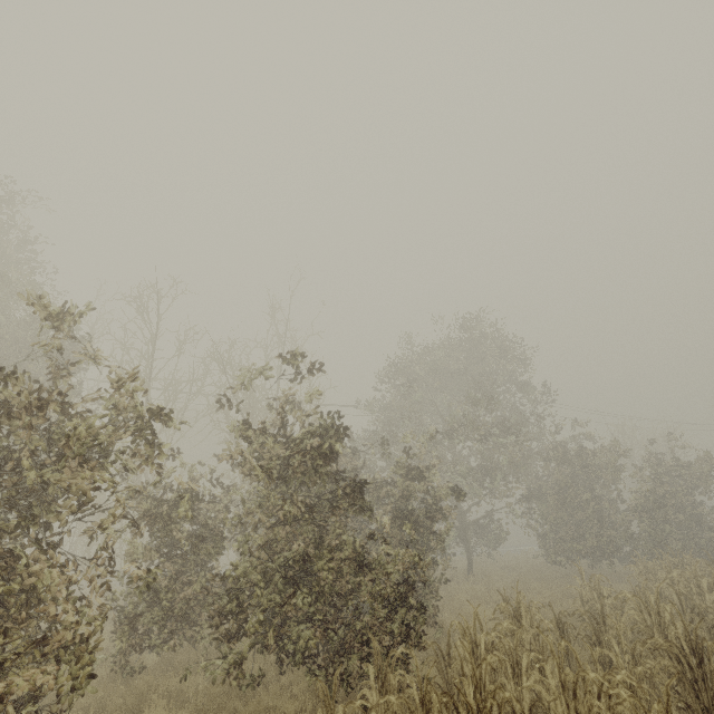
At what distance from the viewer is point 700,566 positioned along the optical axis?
11.4 metres

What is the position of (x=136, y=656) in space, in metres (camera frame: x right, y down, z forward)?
(-5.23, 7.11, 8.48)

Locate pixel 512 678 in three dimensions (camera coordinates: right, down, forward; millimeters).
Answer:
(2234, 4621, 5125)

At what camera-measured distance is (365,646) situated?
20.1 ft

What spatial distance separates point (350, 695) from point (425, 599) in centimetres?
336

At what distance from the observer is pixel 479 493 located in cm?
1720

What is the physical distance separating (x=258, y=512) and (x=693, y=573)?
11242 millimetres

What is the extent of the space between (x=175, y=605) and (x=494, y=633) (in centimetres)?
694

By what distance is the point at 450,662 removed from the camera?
19.6ft

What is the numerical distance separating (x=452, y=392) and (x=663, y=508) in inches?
419

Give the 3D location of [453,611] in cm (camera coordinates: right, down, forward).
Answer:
(343, 906, 1269)

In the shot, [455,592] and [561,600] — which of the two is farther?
[455,592]

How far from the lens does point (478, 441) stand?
15.2 metres

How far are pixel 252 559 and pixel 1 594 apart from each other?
3.32m

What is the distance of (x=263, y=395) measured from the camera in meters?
18.1

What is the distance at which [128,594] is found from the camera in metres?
7.42

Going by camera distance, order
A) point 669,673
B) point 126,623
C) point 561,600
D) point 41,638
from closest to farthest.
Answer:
point 41,638, point 669,673, point 126,623, point 561,600

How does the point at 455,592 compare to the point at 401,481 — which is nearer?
the point at 401,481

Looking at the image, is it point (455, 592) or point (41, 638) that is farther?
point (455, 592)

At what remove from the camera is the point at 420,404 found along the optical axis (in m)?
19.8

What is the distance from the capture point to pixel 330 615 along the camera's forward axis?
7062 millimetres

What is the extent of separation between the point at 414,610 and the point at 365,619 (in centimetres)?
94

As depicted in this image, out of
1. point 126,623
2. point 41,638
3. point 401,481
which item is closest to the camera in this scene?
point 41,638
